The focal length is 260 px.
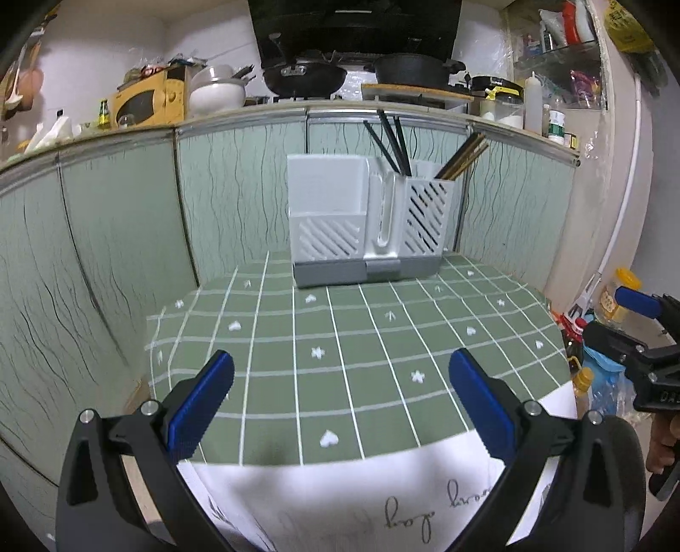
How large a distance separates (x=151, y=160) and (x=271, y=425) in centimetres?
78.0

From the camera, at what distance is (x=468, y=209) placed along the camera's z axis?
667 mm

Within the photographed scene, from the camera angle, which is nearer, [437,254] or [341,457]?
[341,457]

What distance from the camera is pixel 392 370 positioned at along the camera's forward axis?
250mm

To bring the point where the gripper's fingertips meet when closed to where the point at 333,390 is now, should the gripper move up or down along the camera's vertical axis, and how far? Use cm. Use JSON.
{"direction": "down", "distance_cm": 6.7}

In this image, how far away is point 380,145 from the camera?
0.351 m

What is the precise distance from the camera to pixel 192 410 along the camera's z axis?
0.231ft

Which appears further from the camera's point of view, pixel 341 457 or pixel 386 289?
pixel 386 289

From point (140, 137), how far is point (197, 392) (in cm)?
78.5

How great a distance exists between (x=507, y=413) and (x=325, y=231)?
310 millimetres

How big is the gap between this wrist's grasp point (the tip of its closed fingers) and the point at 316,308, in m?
0.209

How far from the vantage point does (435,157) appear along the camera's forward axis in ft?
2.037

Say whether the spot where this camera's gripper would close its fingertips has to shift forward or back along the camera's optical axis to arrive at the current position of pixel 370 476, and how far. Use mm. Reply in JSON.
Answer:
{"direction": "forward", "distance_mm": 26}

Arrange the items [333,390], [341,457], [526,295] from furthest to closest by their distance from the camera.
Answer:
[526,295] → [333,390] → [341,457]

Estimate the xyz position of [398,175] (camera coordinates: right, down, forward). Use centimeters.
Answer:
(7.9, -14.2, 32.5)

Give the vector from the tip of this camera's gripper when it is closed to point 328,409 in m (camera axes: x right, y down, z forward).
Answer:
(-0.010, 0.078, 0.081)

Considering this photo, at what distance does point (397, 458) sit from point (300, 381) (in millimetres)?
116

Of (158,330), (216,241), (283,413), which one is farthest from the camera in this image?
(216,241)

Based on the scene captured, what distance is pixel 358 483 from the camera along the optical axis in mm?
152

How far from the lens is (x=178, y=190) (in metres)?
0.717

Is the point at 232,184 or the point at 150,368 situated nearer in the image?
the point at 150,368

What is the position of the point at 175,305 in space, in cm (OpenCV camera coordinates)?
(-23.4, 3.5, 32.0)

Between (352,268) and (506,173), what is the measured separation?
0.593 metres

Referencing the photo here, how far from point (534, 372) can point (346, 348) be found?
230mm

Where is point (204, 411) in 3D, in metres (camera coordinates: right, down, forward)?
(-0.050, 0.047, 0.078)

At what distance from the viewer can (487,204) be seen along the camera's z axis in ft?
2.139

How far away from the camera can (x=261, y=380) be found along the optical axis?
234 mm
